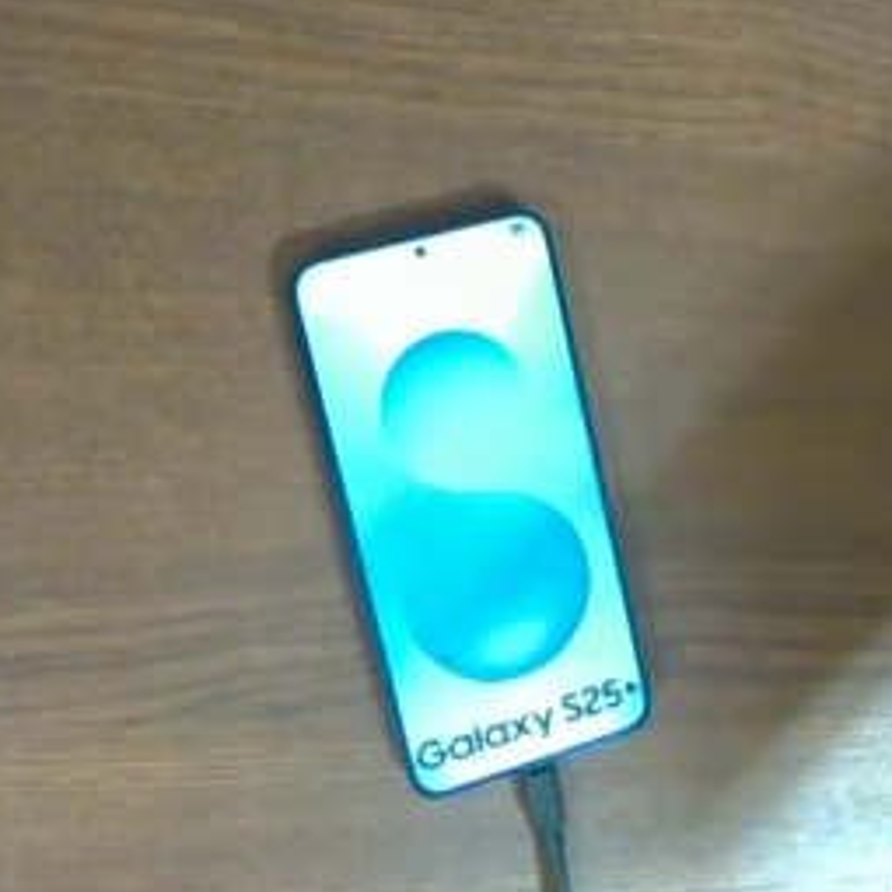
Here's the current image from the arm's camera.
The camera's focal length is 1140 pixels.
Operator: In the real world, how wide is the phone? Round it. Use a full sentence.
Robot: A grasp on the phone requires a jaw opening of about 0.07 m.
